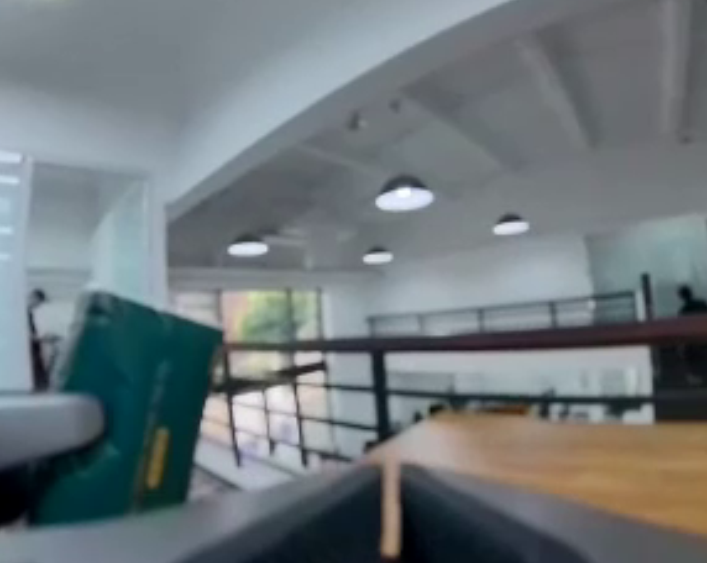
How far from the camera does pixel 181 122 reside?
301.6cm

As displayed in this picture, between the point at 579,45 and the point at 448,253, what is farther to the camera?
the point at 448,253

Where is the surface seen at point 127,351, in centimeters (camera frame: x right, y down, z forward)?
(-11.5, 3.5, 17.4)

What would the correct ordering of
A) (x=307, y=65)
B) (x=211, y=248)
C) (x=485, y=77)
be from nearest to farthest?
1. (x=307, y=65)
2. (x=485, y=77)
3. (x=211, y=248)

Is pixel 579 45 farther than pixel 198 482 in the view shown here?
Yes

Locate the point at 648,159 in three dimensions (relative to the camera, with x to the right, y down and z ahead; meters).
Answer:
(4.845, -2.069, 4.914)

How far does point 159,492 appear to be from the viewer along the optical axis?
180 millimetres

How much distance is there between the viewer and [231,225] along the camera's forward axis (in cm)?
641.3

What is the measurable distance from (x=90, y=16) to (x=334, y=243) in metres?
4.817

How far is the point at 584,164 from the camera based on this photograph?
5.584m

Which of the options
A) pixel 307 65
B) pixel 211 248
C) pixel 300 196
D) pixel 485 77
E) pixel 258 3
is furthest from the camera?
pixel 300 196

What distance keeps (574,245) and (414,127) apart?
11.523ft

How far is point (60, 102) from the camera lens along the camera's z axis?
2.423 m

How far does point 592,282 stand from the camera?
5.674m

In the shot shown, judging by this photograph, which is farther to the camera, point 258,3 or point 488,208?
point 488,208

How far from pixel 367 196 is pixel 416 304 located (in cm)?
251.6

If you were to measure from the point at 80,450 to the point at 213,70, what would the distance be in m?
3.177

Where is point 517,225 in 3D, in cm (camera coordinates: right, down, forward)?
(267.0, -92.0, 567.5)

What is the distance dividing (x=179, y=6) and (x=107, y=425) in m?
3.548

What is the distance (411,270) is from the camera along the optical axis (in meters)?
7.751

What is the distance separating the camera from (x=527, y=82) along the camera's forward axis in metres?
3.830

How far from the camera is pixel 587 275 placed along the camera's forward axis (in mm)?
5639

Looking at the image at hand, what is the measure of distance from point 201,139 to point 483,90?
3268 millimetres
